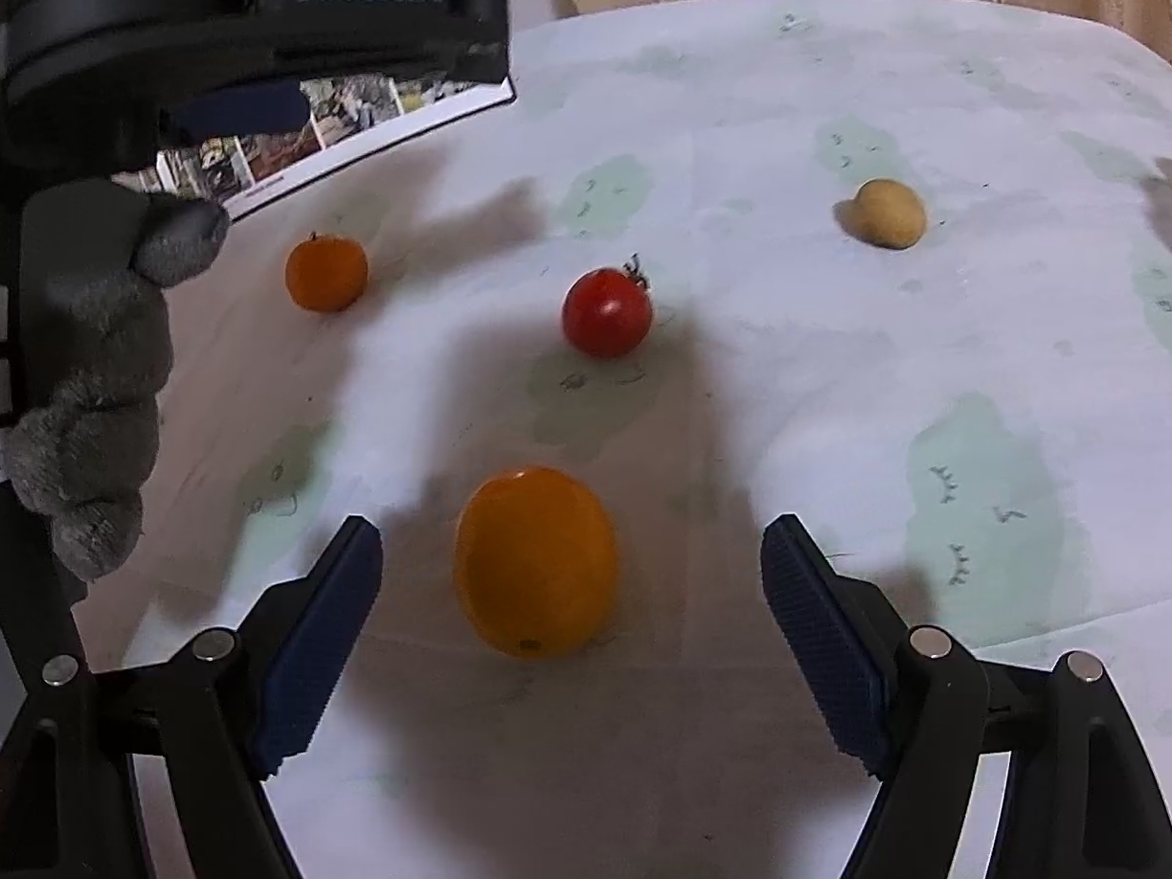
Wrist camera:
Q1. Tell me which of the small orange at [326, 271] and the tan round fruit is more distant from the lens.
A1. small orange

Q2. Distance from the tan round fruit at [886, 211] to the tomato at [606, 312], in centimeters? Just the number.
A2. 10.5

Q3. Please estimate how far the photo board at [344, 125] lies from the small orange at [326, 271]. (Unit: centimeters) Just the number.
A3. 20.6

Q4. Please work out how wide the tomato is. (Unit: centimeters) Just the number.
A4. 2.9

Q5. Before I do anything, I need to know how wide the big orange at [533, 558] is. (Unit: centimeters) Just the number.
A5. 3.5

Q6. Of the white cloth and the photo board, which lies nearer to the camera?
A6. white cloth

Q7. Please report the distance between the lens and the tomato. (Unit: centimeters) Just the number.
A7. 17.6

